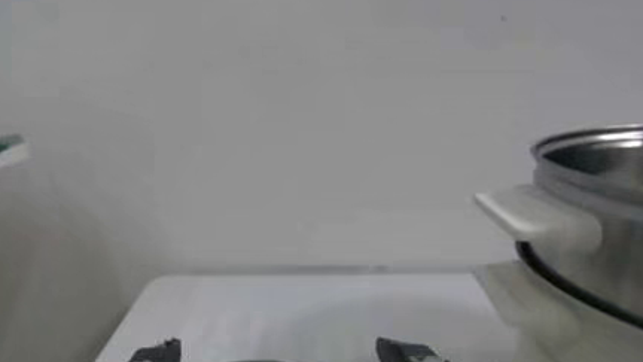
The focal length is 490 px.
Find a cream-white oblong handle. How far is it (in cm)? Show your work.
Location: (533, 215)
Endpoints: (478, 204), (600, 226)
Span in pixels = √((600 − 478)² + (226 − 204)²) = 124 px
Actual span ≈ 7.4 cm
Distance = focal length × actual span / span in pixels = 490 × 7.4 / 124 = 29.2 cm
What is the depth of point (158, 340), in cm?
54.0
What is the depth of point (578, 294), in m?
0.286
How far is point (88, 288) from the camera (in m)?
0.753
